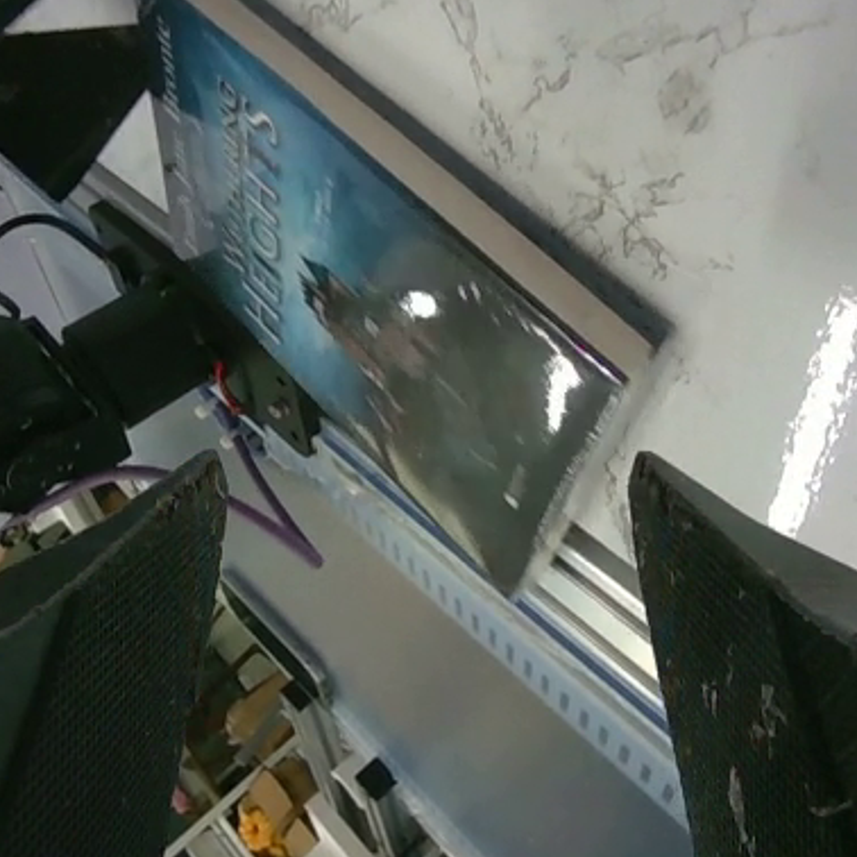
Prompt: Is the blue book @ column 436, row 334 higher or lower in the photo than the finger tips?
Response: Higher.

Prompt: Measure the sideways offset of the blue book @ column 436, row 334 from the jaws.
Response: Right: 0.3 cm.

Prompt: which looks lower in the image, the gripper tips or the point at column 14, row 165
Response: The gripper tips.

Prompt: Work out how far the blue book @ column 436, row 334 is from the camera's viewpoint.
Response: Roughly 26.5 cm.

